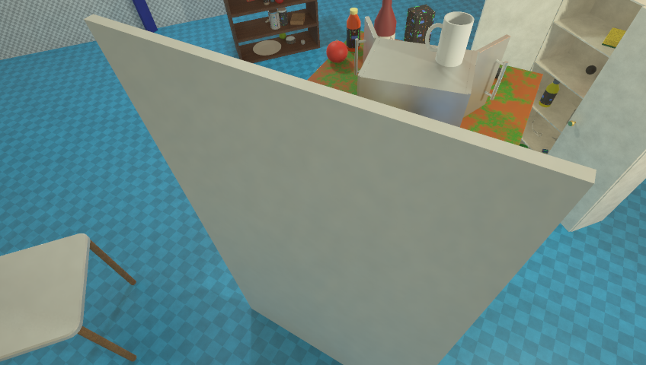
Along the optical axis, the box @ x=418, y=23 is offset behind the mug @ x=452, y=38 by 1.3 feet.
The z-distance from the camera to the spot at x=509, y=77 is 4.3 feet.
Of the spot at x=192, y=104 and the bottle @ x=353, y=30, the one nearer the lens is the spot at x=192, y=104.
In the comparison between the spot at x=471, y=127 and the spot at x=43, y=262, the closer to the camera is the spot at x=471, y=127.
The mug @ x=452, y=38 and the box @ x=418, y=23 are 1.5 feet apart.
